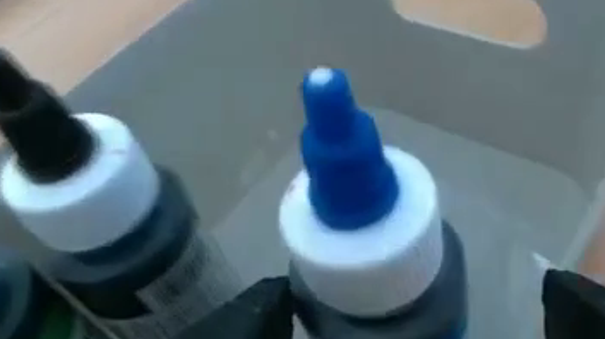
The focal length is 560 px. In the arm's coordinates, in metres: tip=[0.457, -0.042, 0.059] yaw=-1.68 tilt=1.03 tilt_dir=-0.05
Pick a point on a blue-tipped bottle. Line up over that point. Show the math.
Blue-tipped bottle: at (367, 288)
Going straight down, the gripper lands at: (413, 288)
Gap right in the image ≈ -0.007 m
Gap up in the image ≈ -0.013 m
Image right, in the arm's axes = (cos(yaw), sin(yaw)) = (cos(-1.68), sin(-1.68)) = (-0.109, -0.994)
Image up, in the arm's axes = (-sin(yaw), cos(yaw)) = (0.994, -0.109)
Move = gap right × image right + gap up × image up = -0.007 × (-0.109, -0.994) + (-0.013) × (0.994, -0.109) = (-0.012, 0.008) m
Target = tip + move = (0.457, -0.042) + (-0.012, 0.008) = (0.445, -0.034) m
Length of the move = √((-0.012)² + 0.008²) = 0.014 m
Lined up already (within 0.02 m)? 0.014 < 0.02, so yes
